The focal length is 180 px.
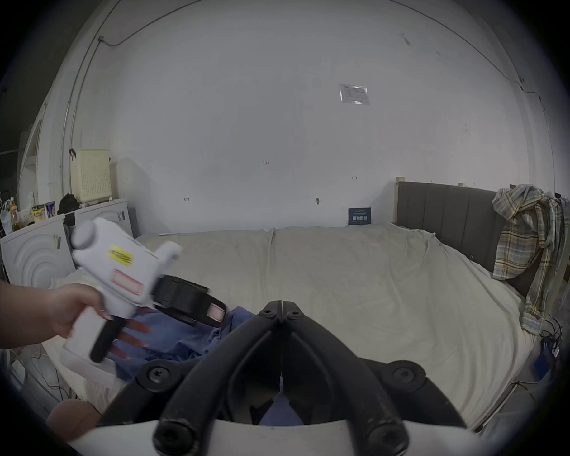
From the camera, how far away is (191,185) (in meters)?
1.200

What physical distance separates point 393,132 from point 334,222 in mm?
839

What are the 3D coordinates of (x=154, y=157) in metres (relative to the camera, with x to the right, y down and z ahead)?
(-1.098, -0.587, 1.142)

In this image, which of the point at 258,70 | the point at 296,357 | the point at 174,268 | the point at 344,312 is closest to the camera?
the point at 296,357

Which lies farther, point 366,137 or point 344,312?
point 366,137

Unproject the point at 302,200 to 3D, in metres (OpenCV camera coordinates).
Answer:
(0.119, -0.190, 1.206)

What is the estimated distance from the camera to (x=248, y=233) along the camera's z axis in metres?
1.102

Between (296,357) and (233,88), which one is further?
(233,88)

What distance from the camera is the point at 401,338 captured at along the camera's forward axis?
0.919ft

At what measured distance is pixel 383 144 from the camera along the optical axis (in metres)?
1.074

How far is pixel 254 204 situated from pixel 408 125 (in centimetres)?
136.2

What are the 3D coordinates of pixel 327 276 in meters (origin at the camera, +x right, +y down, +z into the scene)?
(0.142, 0.160, 0.567)

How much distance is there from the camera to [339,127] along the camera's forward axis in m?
1.064

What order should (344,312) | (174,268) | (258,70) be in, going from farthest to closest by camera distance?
(258,70)
(174,268)
(344,312)

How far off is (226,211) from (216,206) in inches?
3.38

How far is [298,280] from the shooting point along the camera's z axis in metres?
0.557

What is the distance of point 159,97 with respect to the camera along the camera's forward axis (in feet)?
3.255

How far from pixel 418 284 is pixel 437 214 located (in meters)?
0.483

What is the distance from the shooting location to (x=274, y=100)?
1028 millimetres

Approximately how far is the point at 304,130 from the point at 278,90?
0.365m

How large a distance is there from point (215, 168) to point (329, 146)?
817 millimetres

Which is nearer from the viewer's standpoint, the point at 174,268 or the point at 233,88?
the point at 174,268

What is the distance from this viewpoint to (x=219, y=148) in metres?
1.126
